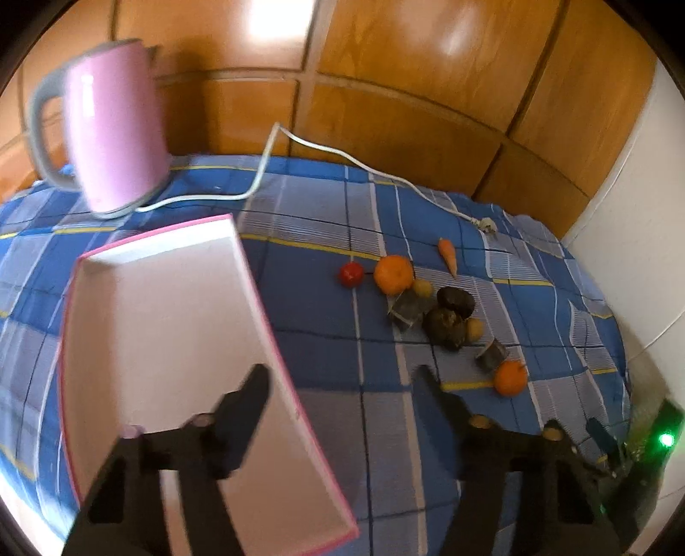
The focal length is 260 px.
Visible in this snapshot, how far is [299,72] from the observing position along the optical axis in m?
0.298

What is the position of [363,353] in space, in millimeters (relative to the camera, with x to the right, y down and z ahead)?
(21, 49, 229)

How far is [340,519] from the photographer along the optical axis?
13.5cm

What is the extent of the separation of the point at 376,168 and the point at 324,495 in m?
0.489

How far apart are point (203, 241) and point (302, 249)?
4.33 inches

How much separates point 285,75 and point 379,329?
40.6cm

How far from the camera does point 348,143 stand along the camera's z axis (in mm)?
404

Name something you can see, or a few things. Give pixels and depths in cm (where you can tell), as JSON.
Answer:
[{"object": "pink kettle", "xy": [116, 128]}, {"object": "small red fruit", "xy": [351, 274], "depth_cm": 26.0}, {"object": "carrot", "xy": [448, 255], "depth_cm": 32.6}]

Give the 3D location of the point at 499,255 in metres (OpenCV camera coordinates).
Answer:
(0.242, -0.065, 0.345)

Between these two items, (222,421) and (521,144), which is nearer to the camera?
(222,421)

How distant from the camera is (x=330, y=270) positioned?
0.277 meters

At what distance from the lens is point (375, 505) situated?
147mm

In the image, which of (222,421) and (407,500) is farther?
(407,500)

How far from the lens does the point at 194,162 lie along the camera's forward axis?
34.4 cm

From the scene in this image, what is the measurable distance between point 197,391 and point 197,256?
0.138m

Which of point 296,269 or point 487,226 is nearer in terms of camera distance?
point 296,269

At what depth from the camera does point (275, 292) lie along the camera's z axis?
0.798ft

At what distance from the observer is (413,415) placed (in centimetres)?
20.1
